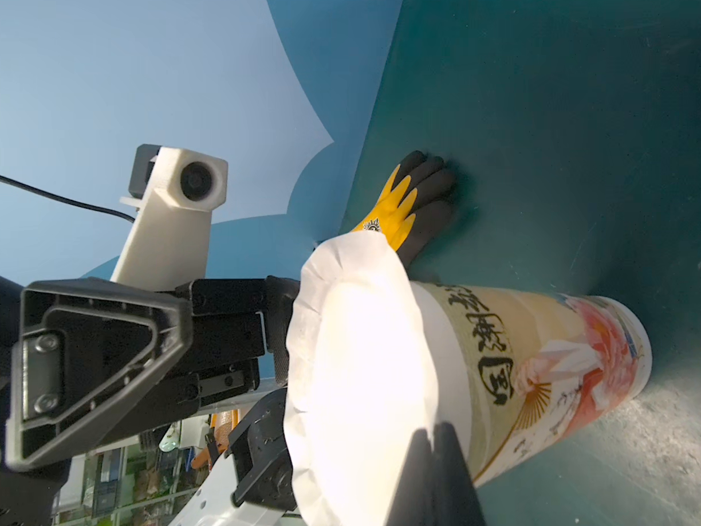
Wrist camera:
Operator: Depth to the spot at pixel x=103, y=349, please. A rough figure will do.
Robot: 168 mm, roughly.
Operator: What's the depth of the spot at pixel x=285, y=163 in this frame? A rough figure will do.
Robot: About 553 mm from the camera.
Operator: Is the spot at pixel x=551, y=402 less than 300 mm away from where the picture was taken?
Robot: Yes
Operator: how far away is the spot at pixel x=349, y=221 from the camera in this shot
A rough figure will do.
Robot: Approximately 562 mm.
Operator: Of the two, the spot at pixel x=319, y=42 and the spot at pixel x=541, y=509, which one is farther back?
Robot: That's the spot at pixel x=319, y=42.
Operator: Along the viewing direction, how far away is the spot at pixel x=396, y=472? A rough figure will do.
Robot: 106 mm from the camera.
